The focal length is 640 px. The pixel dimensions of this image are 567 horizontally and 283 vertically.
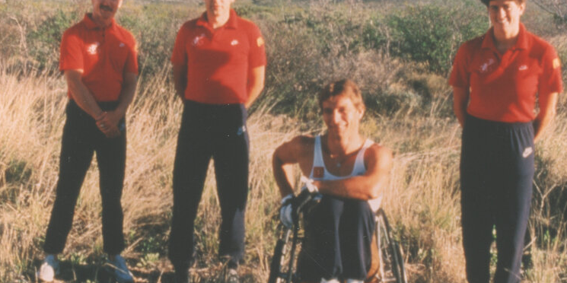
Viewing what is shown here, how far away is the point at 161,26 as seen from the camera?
34.9 feet

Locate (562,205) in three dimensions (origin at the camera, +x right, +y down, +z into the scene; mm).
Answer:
(2332, 533, 5494)

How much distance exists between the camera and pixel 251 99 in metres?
4.04

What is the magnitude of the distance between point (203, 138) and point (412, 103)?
5331 mm

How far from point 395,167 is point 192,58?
96.2 inches

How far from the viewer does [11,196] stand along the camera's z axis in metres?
5.21

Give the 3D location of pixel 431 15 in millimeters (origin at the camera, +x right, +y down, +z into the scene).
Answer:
(2428, -2063, 10674)

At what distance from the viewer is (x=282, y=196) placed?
3.37m

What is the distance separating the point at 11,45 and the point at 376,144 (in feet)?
29.2

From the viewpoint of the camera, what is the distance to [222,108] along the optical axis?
3.80 m

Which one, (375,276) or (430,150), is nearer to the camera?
(375,276)

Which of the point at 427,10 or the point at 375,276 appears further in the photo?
the point at 427,10

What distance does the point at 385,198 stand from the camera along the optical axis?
198 inches

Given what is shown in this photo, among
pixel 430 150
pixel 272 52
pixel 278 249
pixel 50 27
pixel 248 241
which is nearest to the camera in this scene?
pixel 278 249

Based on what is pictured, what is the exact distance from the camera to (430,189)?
5.30m

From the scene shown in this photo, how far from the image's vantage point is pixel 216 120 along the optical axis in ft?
12.5

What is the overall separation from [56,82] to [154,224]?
12.9 feet

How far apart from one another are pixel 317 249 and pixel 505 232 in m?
1.21

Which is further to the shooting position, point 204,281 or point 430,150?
point 430,150

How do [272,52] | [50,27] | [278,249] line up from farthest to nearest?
[50,27] > [272,52] > [278,249]

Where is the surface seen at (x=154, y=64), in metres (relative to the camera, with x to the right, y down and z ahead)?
(-1.85, -1.11, 9.15)

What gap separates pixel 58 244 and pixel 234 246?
1106 millimetres

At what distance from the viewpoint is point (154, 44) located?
9.46m
